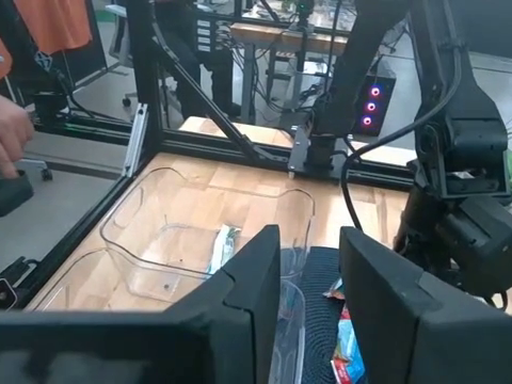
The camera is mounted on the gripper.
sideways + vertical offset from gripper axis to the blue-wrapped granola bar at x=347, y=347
7.4 cm to the right; 26.5 cm down
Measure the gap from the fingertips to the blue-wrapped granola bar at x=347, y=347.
35.7 cm
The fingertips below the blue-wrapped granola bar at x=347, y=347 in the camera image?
no
